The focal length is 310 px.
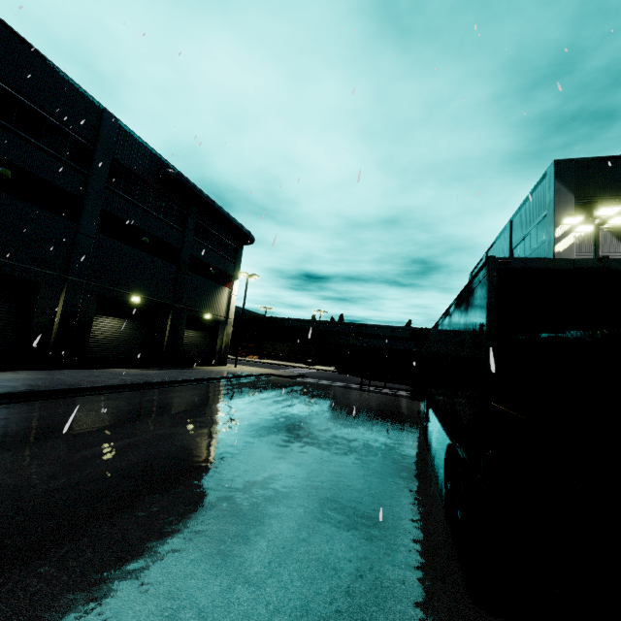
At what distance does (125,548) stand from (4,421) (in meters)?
7.02

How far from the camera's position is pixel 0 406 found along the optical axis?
30.7 ft

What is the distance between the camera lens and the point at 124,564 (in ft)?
11.5

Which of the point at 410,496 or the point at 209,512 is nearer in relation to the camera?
the point at 209,512

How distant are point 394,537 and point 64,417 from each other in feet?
30.6

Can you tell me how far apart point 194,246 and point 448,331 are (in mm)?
23788

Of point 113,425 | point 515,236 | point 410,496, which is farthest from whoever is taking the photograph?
point 515,236

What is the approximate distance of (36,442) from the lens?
6.79m

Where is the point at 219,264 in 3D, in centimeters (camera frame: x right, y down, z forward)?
(-876, -445, 2998)

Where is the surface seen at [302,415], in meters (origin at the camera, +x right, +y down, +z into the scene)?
(-0.34, 4.33, 12.78)

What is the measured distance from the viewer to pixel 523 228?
23047 millimetres

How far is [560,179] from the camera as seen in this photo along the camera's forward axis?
1789 centimetres

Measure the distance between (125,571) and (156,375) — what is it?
16.5 m

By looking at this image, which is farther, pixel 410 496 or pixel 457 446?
pixel 410 496

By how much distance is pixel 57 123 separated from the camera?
15.8 m

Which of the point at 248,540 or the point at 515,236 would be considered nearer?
the point at 248,540

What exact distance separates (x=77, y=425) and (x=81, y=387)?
4794 mm

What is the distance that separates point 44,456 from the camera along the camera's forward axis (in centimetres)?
614

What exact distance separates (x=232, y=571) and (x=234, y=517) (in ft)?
3.76

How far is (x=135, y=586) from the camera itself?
10.6ft

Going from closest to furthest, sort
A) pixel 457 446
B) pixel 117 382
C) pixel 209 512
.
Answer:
pixel 209 512 < pixel 457 446 < pixel 117 382

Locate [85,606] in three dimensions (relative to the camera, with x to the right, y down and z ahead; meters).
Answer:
(-2.12, 2.79, 2.93)

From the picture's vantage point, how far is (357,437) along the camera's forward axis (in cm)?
1031
